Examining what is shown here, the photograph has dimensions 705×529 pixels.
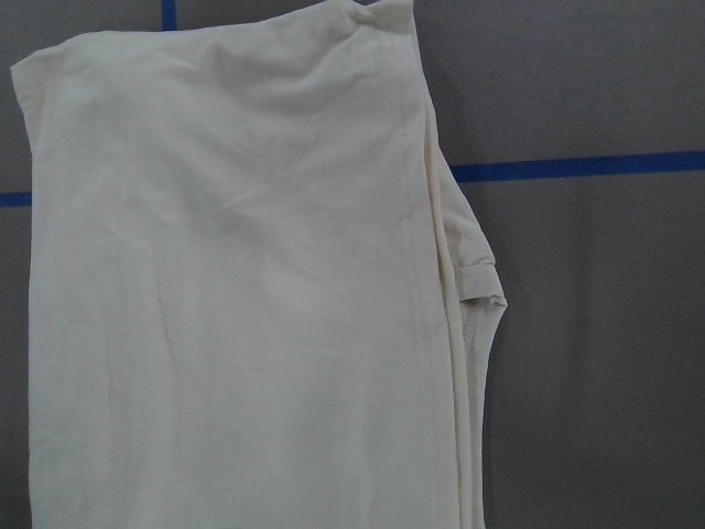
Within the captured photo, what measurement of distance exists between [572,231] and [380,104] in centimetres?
12.6

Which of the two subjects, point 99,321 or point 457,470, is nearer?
point 457,470

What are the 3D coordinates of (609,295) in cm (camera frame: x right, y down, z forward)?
(13.7, 1.8, 27.3)

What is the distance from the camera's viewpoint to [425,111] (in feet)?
0.909

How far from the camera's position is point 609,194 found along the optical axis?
0.272m

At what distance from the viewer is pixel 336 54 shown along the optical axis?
284mm

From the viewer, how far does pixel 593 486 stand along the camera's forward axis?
27.5 centimetres

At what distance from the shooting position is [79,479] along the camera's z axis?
32.4cm

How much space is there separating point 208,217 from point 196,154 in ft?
0.123

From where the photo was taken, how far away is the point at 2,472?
0.363 metres

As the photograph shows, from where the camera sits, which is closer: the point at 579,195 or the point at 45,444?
the point at 579,195

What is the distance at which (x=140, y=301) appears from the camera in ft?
1.042

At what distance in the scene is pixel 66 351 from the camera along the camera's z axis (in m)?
0.328

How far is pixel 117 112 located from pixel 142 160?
0.104 ft

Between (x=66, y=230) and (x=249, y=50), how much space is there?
16.2cm

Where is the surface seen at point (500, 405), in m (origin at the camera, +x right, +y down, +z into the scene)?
(0.082, 0.080, 0.286)

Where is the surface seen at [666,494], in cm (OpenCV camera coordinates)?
(16.5, 12.2, 26.7)

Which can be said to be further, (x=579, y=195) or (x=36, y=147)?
(x=36, y=147)

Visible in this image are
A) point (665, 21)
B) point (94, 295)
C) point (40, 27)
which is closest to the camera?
point (665, 21)

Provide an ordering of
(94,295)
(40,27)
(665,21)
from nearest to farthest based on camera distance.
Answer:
(665,21)
(94,295)
(40,27)

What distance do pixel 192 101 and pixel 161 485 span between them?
0.236 metres

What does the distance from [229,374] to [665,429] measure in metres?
0.247

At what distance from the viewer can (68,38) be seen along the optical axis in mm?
349
